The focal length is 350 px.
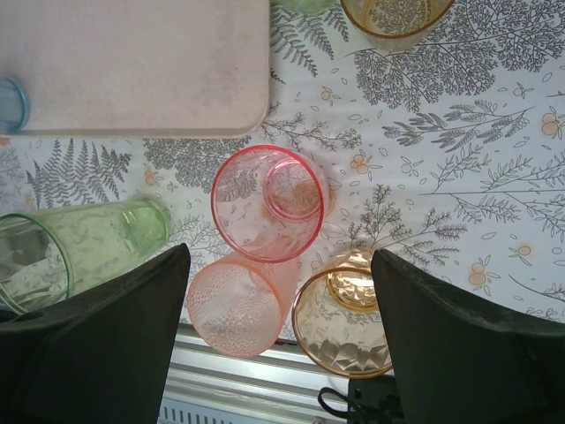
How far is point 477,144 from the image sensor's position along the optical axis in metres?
0.278

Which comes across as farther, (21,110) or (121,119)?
(21,110)

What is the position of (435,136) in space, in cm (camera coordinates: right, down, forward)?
(12.5, -6.1, 28.5)

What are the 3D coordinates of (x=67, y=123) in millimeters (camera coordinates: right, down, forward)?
(-241, -97, 383)

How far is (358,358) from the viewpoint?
0.269m

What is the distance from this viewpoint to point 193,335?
39.5 centimetres

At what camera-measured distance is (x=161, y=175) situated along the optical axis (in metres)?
0.366

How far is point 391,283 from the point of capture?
0.122 m

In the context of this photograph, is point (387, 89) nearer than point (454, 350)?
No

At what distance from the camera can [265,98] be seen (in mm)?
314

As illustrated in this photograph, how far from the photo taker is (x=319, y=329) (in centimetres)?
28.6

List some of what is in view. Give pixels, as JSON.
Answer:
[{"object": "pink glass", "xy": [265, 203]}, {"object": "green glass", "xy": [79, 243]}, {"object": "peach glass", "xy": [238, 305]}, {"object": "amber glass", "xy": [344, 314]}]

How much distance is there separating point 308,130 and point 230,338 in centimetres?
18.8

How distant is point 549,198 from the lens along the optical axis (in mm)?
271

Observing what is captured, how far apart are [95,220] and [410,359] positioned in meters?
0.266

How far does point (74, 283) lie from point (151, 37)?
239 mm

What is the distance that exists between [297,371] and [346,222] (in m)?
0.171

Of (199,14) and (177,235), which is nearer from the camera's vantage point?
(199,14)
